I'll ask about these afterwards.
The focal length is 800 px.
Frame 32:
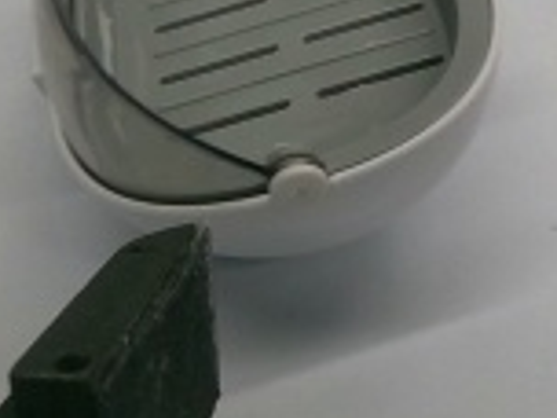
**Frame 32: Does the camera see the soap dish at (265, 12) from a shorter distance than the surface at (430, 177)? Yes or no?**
No

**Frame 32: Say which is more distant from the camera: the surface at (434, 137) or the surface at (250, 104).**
The surface at (250, 104)

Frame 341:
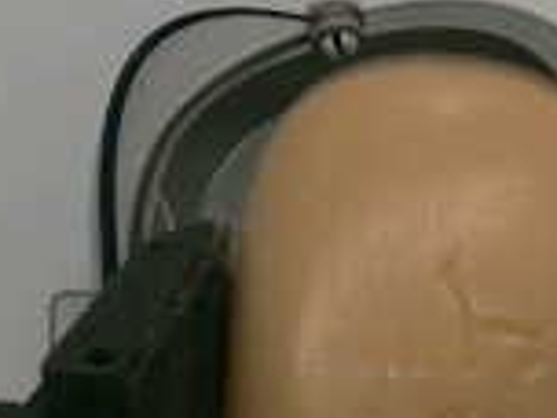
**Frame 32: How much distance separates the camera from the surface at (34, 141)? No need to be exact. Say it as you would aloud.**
Twenty centimetres

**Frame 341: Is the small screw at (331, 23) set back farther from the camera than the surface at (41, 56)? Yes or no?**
No

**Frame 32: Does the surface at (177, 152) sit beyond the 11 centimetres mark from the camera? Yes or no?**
Yes

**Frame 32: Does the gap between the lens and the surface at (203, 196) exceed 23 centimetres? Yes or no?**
No

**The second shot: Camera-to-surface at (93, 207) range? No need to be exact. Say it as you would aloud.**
Eighteen centimetres

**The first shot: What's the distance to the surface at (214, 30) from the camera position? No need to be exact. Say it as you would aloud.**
Eighteen centimetres

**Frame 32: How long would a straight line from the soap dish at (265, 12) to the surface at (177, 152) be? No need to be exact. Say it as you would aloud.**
Five centimetres

